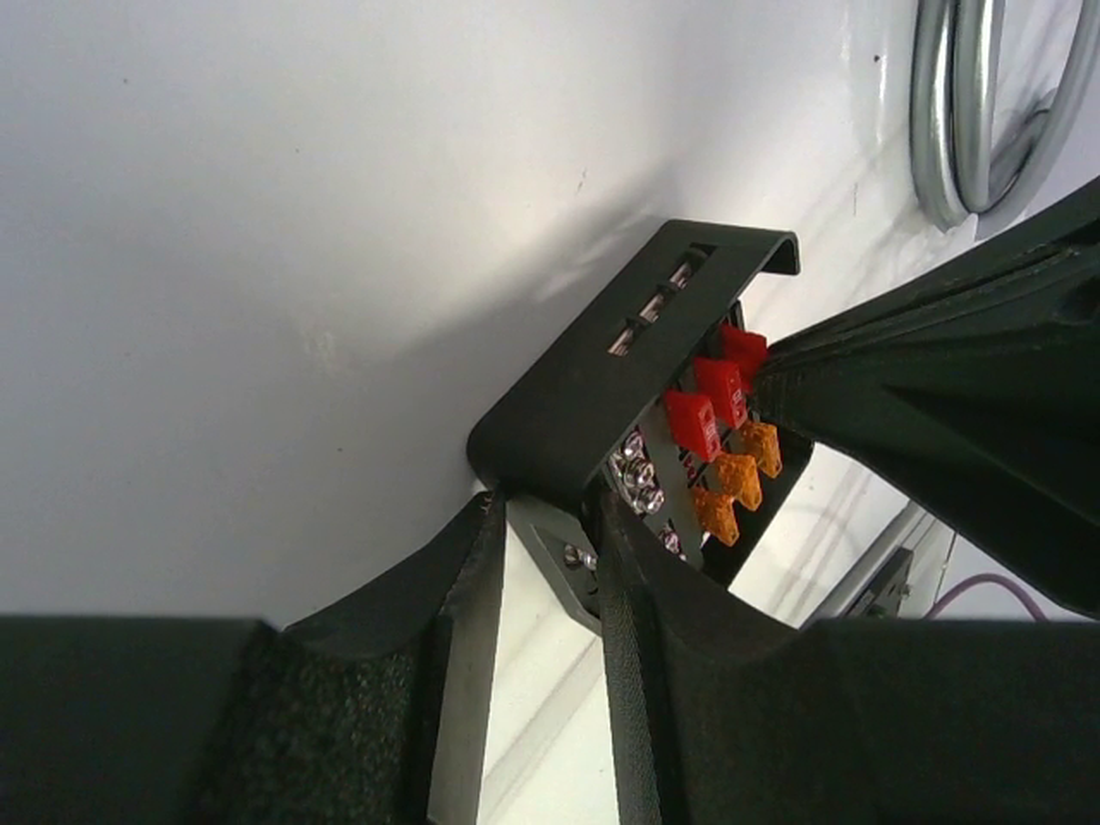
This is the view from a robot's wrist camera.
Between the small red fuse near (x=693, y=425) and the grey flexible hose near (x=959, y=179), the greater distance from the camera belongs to the grey flexible hose.
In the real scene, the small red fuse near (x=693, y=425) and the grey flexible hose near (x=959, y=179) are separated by 9 inches, point to point.
